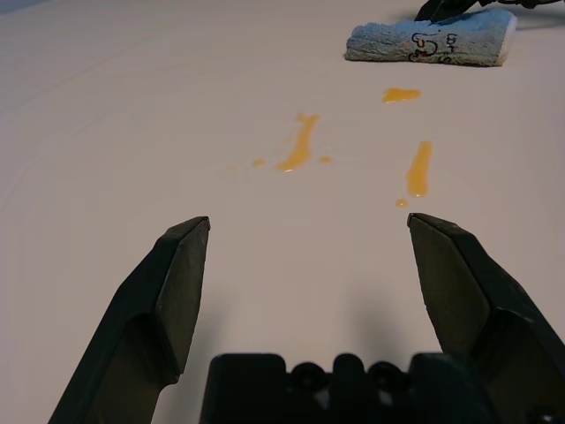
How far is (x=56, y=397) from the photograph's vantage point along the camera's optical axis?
13.6 cm

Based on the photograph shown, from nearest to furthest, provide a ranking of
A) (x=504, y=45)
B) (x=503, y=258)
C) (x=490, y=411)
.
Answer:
1. (x=490, y=411)
2. (x=503, y=258)
3. (x=504, y=45)

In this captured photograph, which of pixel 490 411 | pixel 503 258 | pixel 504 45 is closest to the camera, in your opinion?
pixel 490 411

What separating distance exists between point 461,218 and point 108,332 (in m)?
0.187

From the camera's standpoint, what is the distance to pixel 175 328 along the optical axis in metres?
0.087

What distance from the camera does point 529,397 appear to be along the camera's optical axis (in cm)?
7.0

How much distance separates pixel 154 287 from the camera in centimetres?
8.1

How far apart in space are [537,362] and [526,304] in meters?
0.013

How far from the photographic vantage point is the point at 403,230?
19.4cm

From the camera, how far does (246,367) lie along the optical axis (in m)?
0.062

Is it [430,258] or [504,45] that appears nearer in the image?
[430,258]

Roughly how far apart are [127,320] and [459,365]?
0.065m

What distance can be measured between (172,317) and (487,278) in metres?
0.077

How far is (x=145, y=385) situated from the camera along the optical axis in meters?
0.079

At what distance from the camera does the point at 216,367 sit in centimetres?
6.3

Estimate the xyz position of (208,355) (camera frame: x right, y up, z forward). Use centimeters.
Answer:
(-3.1, -6.0, 14.7)

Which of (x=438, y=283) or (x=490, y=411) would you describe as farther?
(x=438, y=283)

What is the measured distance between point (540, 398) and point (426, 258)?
4.9cm

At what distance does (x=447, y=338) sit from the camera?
94 millimetres

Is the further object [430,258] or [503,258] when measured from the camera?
[503,258]

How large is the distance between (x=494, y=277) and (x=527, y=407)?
0.027 metres

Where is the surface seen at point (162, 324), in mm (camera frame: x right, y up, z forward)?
(-27, -25, 79)

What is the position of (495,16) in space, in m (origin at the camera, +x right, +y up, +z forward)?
(0.219, 0.204, 0.356)
